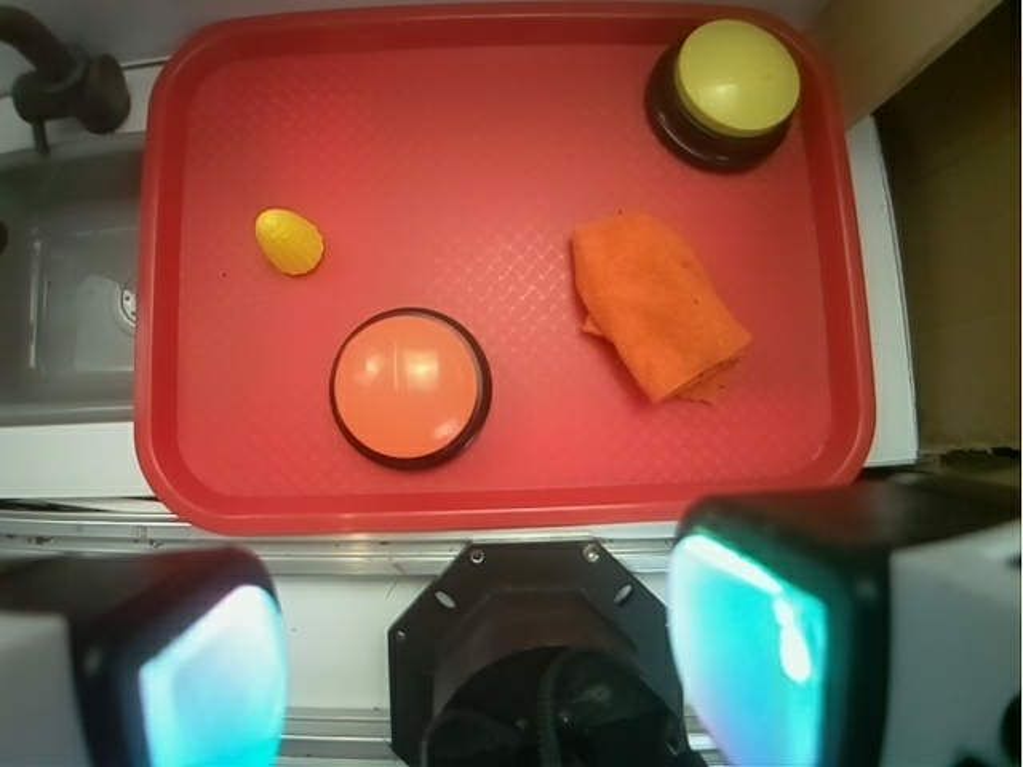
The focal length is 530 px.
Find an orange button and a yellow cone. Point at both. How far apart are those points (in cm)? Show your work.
Orange button: pixel (409, 382), depth ≈ 26.5 cm
Yellow cone: pixel (290, 240), depth ≈ 27.6 cm
Difference across the image ≈ 10.0 cm
Depth difference = 27.6 − 26.5 = 1.1 cm
Total distance = √(difference across the image² + depth difference²) = √(10.0² + 1.1²) = 10.1 cm
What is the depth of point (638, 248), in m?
0.276
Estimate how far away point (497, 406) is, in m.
0.300
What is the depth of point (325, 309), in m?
0.302
